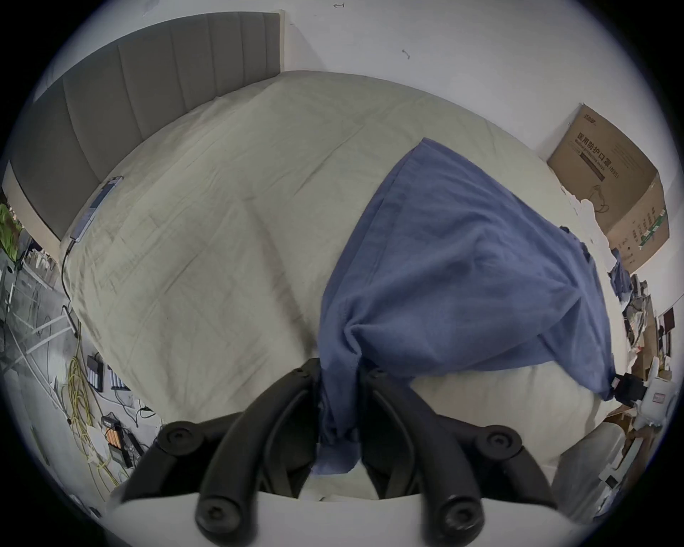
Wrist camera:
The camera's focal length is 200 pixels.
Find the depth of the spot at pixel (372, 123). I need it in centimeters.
29.5
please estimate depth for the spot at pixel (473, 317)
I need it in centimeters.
15.7
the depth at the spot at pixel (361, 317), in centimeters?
15.0
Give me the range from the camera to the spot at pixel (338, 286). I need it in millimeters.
159
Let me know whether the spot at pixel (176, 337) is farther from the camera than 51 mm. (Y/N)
Y
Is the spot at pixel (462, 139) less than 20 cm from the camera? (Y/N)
N
